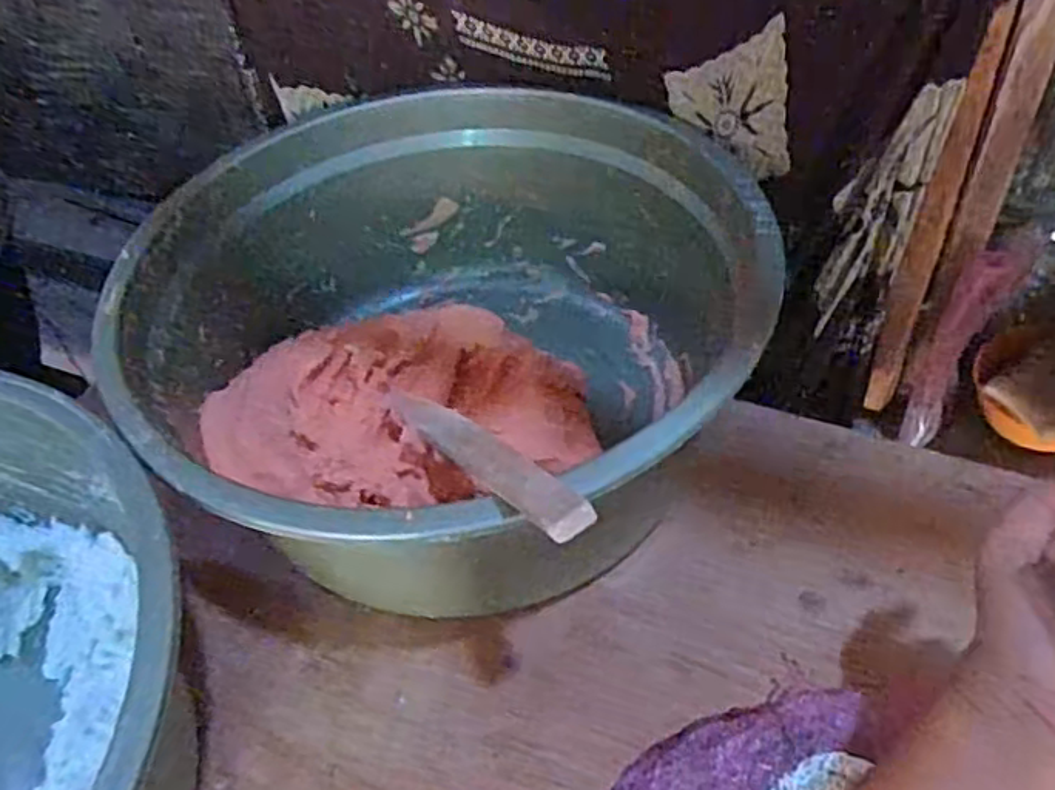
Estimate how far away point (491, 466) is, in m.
0.45
